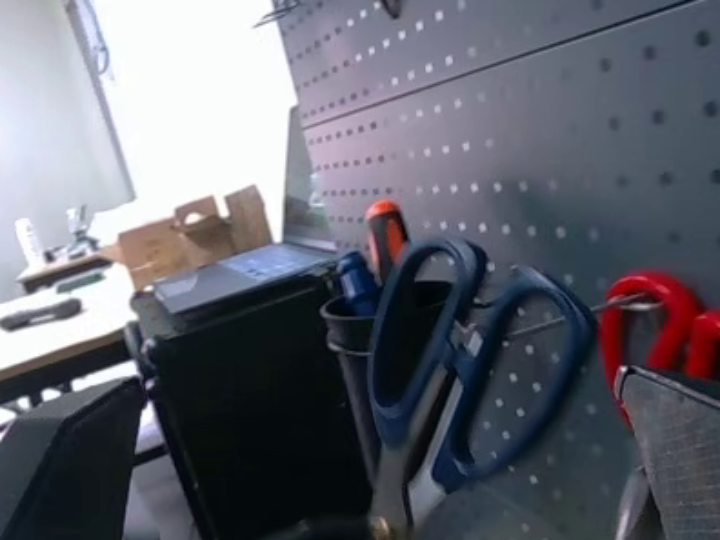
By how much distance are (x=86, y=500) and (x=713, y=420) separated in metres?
0.073

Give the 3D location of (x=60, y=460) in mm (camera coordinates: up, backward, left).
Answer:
(-21, -74, 32)

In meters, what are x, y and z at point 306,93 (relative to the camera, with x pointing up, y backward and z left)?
(0.153, -0.640, 0.048)

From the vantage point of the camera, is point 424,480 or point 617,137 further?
point 617,137

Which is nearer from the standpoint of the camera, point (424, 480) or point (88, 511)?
point (88, 511)

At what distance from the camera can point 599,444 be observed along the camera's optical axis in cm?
38.4

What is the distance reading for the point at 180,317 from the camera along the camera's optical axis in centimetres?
83.7

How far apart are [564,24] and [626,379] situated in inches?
9.83

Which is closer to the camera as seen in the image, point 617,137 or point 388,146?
point 617,137

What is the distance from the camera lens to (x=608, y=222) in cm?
32.9

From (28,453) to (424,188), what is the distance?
0.426 metres

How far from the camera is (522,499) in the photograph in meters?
0.485

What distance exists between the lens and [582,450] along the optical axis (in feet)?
1.308

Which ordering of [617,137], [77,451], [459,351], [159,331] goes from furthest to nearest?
[159,331] → [617,137] → [459,351] → [77,451]

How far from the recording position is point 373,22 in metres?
0.481

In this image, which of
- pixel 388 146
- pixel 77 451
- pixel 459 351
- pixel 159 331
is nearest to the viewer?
pixel 77 451

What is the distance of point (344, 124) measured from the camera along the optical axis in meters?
0.582

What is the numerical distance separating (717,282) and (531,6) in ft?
0.481

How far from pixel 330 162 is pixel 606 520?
14.68 inches

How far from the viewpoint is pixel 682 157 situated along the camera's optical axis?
28.2 cm

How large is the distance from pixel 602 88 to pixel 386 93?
21.1cm

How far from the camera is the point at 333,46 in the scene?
55.5 centimetres

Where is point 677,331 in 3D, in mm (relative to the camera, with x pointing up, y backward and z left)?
(-25, -296, -127)
